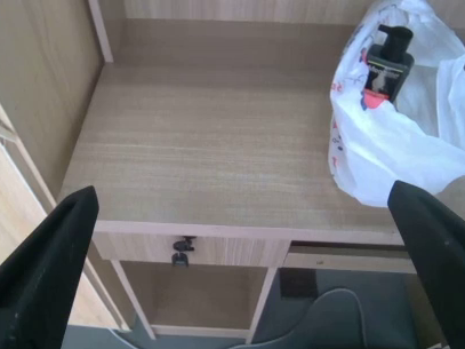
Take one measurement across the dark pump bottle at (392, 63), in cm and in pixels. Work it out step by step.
Actual span ≈ 6.0 cm
Opposite edges: (368, 52), (409, 71)
Span in the image = √((409 - 368)² + (71 - 52)²) = 45 px
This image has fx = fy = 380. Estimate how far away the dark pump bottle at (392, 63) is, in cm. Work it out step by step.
Distance = focal length × actual span / span in the image = 380 × 6.0 / 45 = 50.7 cm
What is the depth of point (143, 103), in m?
0.617
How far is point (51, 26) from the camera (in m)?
0.510
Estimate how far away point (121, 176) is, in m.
0.532
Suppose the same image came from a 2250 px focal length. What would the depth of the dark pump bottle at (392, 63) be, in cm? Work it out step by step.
Distance = focal length × actual span / span in the image = 2250 × 6.0 / 45 = 300.0 cm
